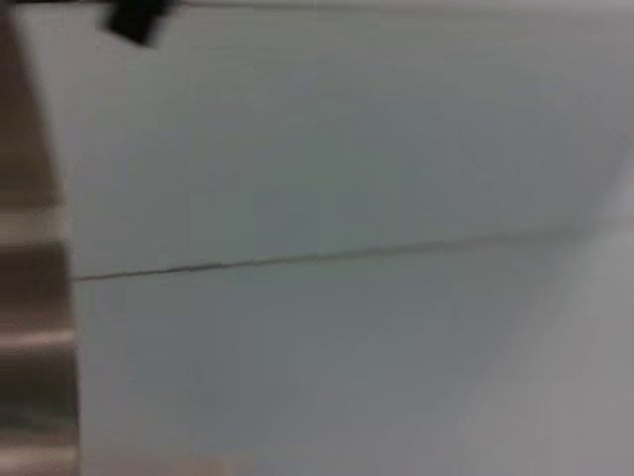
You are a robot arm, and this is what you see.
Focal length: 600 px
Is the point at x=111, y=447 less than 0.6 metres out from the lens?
yep

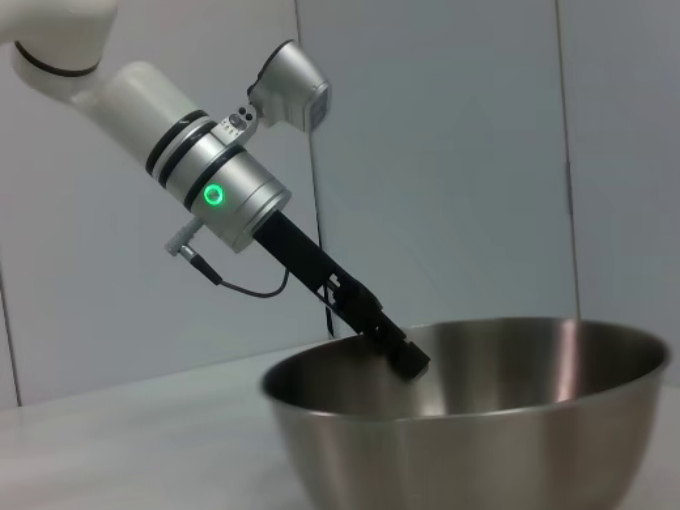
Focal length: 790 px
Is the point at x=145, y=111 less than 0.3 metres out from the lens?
nope

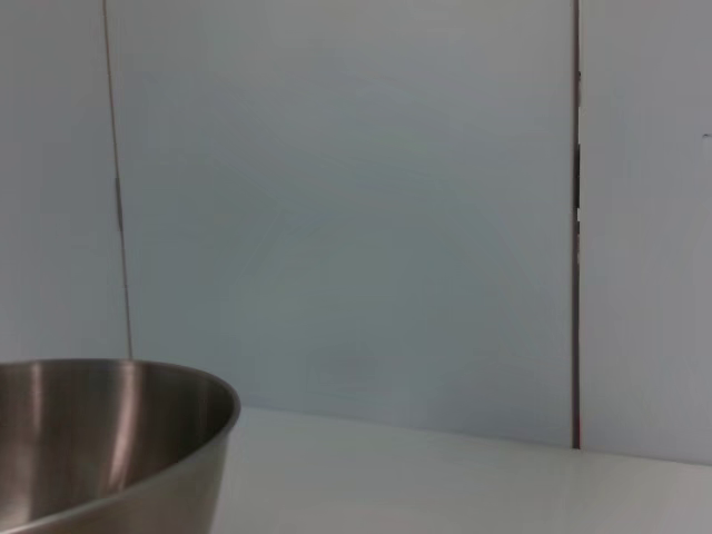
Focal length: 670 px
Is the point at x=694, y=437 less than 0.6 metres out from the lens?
yep

